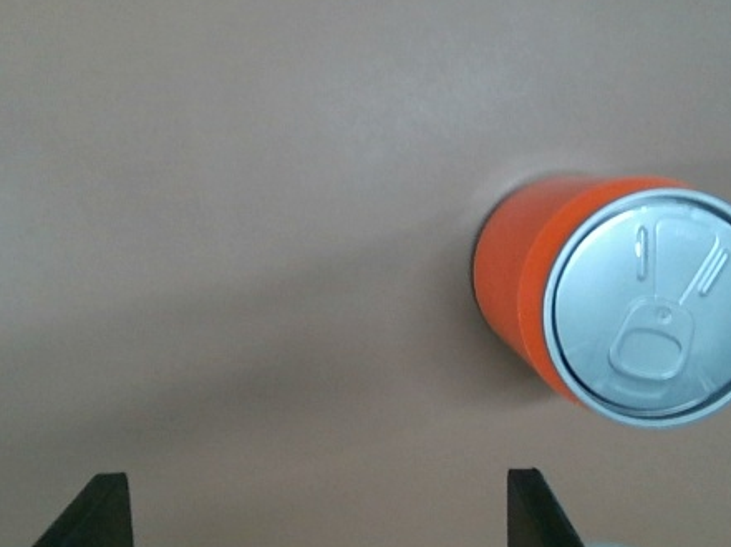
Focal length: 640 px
Estimate the left/right move needed to align the gripper with the can. Round it. Reply in plain English.
Answer: Best guess: 20 cm right.
Determine if the end effector, advanced 40 cm along its pointing direction, would still be short of the can. (Y/N)
Answer: N
